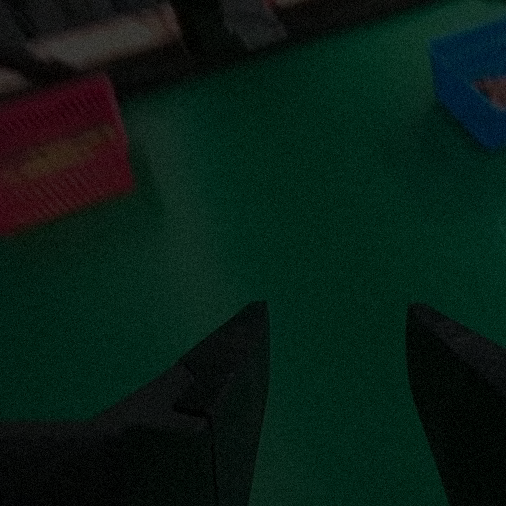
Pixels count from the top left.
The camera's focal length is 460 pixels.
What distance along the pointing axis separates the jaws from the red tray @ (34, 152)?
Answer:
0.354 m
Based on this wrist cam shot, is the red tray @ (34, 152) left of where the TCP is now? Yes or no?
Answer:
Yes
